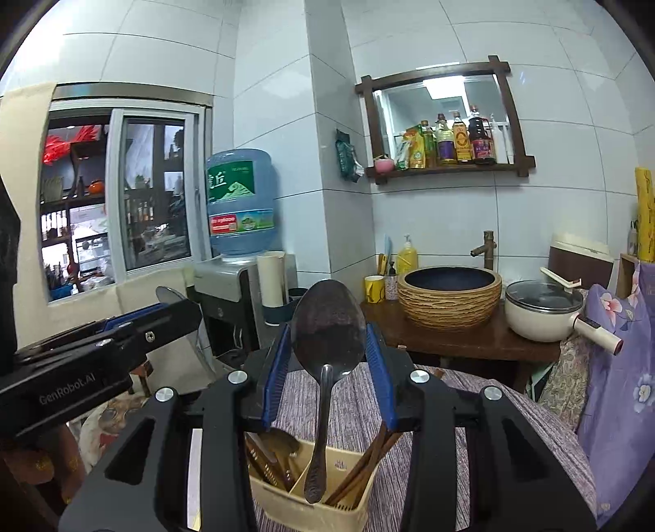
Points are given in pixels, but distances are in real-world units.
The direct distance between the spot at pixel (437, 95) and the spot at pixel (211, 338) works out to 1.47 m.
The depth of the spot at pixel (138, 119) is 0.69 m.
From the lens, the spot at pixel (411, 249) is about 1.07 m away.
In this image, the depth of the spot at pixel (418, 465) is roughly 0.04 m.
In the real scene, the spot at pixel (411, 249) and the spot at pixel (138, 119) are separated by 1.34 m, point to point.
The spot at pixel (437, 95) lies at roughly 0.87 m from the camera.
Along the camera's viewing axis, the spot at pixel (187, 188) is 0.93 m out.
